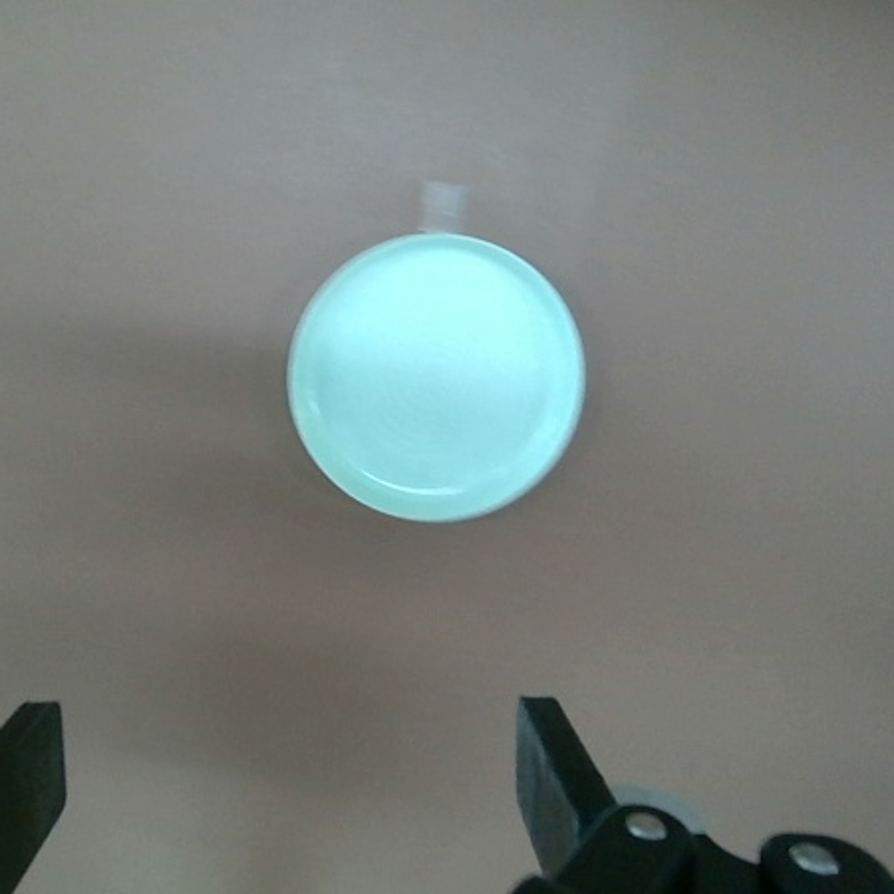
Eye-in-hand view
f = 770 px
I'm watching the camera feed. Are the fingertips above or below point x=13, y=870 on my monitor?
The fingertips appear above point x=13, y=870 in the photo.
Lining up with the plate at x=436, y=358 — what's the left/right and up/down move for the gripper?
The offset is 0.073m right and 0.076m up.
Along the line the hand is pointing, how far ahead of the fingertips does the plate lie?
About 0.341m.
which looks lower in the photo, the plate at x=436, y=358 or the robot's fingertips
In the photo, the robot's fingertips appear lower than the plate at x=436, y=358.
